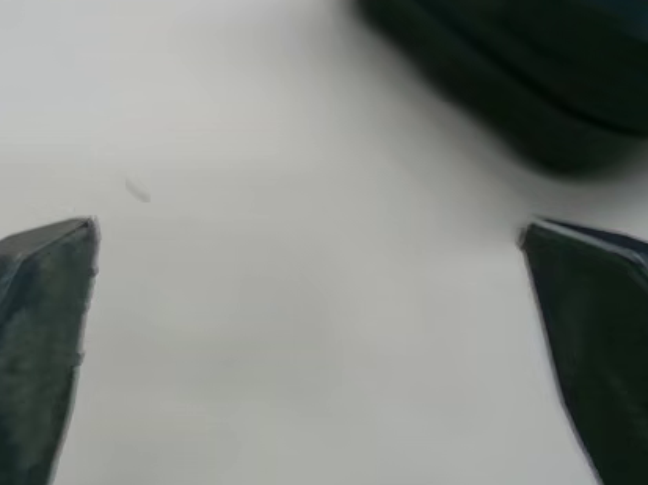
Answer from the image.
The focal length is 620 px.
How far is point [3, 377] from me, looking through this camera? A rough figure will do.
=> 2 inches
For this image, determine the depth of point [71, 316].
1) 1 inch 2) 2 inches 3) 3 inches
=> 3)
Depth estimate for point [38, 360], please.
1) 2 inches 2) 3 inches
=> 2)
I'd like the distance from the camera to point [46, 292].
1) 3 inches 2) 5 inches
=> 1)
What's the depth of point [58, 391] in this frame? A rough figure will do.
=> 3 inches
